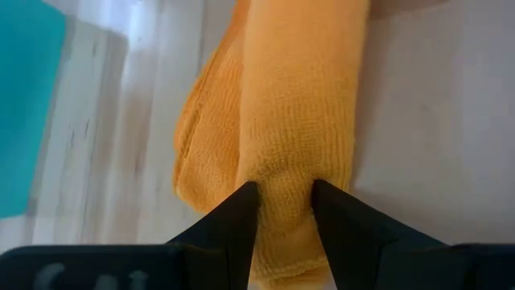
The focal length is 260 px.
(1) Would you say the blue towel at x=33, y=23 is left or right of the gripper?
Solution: Left, I think.
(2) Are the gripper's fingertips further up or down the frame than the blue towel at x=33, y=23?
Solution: The gripper's fingertips are further down in the frame.
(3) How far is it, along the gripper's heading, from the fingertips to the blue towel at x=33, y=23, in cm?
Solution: Estimated 19.6 centimeters.
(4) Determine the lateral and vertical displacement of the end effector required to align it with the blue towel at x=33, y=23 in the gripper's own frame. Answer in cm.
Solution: It's 24.4 centimeters left and 8.5 centimeters up.
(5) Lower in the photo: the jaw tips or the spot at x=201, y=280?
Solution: In the photo, the spot at x=201, y=280 appears lower than the jaw tips.
